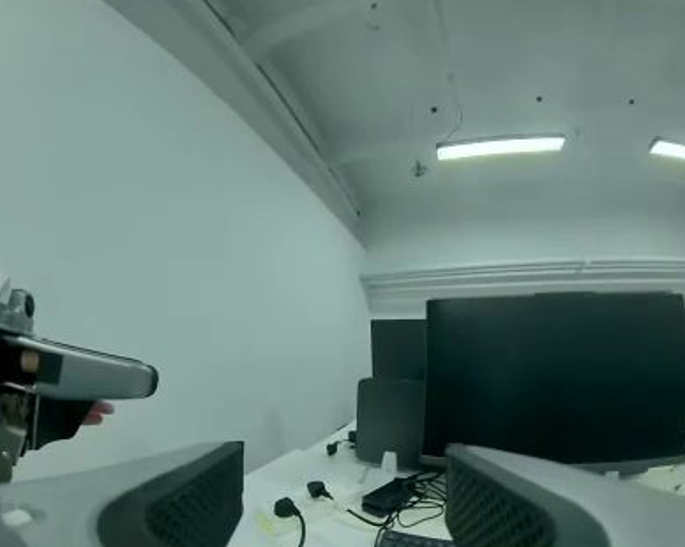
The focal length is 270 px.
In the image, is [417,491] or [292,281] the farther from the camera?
[292,281]

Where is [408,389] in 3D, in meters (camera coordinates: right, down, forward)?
(0.172, 0.293, 0.629)

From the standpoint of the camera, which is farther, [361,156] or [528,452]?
[361,156]

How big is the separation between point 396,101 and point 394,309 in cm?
259.2

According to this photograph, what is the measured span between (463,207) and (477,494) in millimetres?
3974

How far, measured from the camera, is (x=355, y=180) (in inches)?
145.75

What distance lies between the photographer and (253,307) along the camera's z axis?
154.7 cm

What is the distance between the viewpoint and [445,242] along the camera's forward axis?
3.518m

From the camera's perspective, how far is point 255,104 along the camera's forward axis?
214.7 centimetres

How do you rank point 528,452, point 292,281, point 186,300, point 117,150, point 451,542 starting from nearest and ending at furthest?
point 451,542 < point 528,452 < point 117,150 < point 186,300 < point 292,281

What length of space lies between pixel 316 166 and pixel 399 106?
43.54 inches

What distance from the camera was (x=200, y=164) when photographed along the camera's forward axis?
1265 millimetres

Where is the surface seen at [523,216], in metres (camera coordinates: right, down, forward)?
(2.372, -0.817, 3.166)

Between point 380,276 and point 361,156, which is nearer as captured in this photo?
point 361,156

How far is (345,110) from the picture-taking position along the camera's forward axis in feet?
8.796

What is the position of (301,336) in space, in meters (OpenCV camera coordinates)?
(-0.325, 0.485, 2.016)

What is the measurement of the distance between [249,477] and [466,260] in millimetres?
3449

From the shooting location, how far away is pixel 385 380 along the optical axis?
657mm

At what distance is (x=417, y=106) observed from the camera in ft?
8.322

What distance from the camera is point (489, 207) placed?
3.384m

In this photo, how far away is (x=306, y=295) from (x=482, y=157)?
267.8 cm

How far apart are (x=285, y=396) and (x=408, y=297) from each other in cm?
247.2

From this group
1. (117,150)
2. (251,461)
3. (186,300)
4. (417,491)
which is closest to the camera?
(417,491)
